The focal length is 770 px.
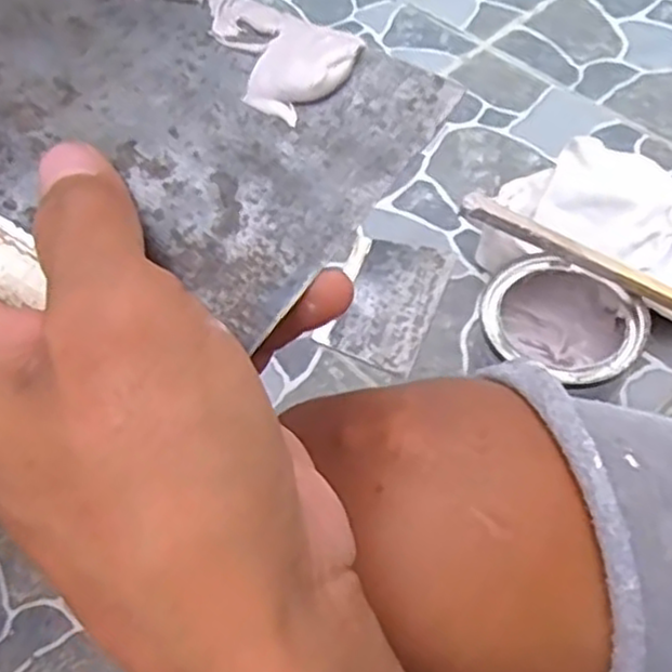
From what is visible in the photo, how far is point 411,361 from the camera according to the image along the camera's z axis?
0.631 meters

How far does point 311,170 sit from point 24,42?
0.085 m

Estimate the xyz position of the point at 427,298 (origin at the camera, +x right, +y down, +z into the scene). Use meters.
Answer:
(0.078, -0.032, 0.666)

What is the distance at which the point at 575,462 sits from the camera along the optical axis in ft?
0.713

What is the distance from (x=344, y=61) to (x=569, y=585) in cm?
14.5

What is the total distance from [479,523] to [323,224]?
0.090 m

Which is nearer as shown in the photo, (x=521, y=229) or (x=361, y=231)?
(x=521, y=229)

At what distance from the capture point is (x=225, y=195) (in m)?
0.173

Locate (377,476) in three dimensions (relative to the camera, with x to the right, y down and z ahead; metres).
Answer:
(0.011, 0.038, 0.208)

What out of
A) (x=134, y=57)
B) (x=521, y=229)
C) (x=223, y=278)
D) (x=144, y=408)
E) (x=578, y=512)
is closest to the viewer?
(x=144, y=408)

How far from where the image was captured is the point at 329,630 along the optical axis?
14.1cm

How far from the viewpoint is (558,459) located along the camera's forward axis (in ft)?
0.725

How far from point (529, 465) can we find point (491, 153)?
23.31 inches

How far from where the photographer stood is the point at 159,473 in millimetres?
125

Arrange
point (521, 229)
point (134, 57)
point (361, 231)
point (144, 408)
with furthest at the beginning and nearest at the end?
point (361, 231), point (521, 229), point (134, 57), point (144, 408)

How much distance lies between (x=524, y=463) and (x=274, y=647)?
0.108m

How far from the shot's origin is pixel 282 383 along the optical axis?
622 millimetres

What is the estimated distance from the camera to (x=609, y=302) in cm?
52.0

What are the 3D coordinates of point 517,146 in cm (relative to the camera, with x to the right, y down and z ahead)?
(17.5, -18.2, 76.5)

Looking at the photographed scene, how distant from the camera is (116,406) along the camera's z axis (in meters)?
0.126

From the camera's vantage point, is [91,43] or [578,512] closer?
[91,43]

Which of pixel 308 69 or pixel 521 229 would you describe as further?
pixel 521 229

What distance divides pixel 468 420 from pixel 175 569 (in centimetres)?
11.6
